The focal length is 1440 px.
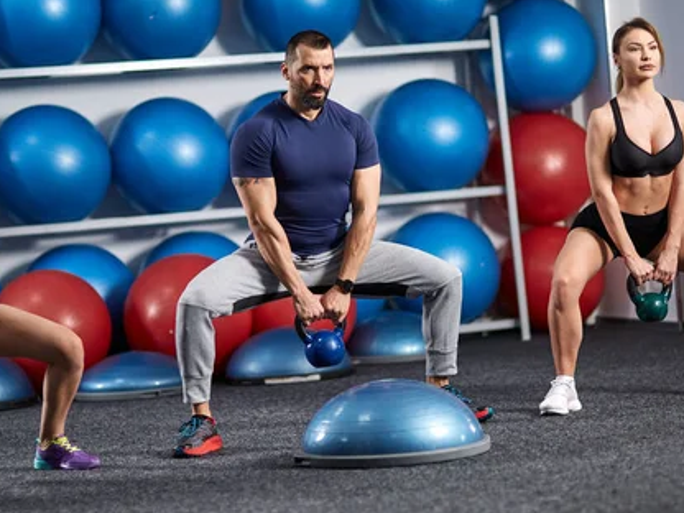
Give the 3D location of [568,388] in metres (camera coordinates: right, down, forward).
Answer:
(0.78, 0.46, 5.01)

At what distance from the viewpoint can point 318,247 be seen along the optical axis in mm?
4840

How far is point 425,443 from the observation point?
13.5ft

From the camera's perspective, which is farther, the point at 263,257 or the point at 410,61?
the point at 410,61

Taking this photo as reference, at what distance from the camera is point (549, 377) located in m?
6.07

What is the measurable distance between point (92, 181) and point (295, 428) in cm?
222

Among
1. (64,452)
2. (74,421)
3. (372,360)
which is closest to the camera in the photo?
(64,452)

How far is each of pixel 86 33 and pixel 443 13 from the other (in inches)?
72.8

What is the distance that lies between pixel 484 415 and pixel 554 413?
0.25m

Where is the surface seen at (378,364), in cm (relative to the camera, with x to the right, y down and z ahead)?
(18, 52, 699)

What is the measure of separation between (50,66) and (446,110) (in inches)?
78.4

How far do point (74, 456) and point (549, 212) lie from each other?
3989mm

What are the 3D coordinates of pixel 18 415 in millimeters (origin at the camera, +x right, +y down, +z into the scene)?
(-1362, 670, 6047)

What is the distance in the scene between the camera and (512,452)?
4.23m

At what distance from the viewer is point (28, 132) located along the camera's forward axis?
674 cm

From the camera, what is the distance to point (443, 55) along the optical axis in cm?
811

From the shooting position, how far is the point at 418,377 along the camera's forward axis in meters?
6.38

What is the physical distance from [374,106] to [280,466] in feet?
12.9

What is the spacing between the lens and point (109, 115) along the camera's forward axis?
296 inches

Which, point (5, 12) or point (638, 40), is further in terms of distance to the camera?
point (5, 12)

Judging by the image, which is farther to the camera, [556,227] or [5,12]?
[556,227]

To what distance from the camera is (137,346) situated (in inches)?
269

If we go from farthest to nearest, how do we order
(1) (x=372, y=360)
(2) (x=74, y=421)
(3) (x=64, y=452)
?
(1) (x=372, y=360) > (2) (x=74, y=421) > (3) (x=64, y=452)
